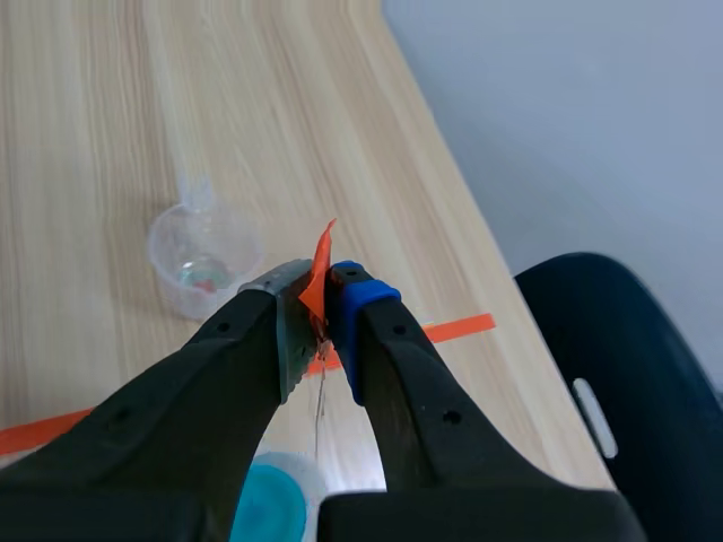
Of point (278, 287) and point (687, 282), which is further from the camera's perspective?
point (687, 282)

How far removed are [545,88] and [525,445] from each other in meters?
0.68

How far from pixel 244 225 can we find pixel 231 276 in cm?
6.4

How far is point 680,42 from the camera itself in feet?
2.32

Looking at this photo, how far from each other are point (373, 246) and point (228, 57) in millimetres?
340

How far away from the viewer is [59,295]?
40.2 cm

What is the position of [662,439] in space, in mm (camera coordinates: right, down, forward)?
(367, 215, 544)

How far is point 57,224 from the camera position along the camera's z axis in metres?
0.43

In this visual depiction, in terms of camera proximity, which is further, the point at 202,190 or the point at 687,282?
the point at 687,282

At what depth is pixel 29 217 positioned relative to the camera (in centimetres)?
42.3

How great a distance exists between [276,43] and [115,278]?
43.0 cm

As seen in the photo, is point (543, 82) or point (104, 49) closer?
point (104, 49)

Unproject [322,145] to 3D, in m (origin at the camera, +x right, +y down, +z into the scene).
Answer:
(-0.062, -0.167, 0.600)

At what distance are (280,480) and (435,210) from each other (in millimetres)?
396

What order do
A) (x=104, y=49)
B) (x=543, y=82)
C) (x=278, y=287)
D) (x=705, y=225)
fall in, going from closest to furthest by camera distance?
(x=278, y=287) → (x=104, y=49) → (x=543, y=82) → (x=705, y=225)

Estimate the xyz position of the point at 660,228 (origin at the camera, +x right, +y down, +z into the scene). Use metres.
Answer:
(0.666, -0.090, 0.996)

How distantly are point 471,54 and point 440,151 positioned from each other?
1.008 ft

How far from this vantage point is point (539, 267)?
0.65 m

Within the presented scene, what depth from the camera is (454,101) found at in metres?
0.94

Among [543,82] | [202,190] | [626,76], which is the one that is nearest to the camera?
[202,190]

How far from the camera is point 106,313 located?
409 mm

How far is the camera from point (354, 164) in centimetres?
60.4

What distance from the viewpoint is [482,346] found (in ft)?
1.79
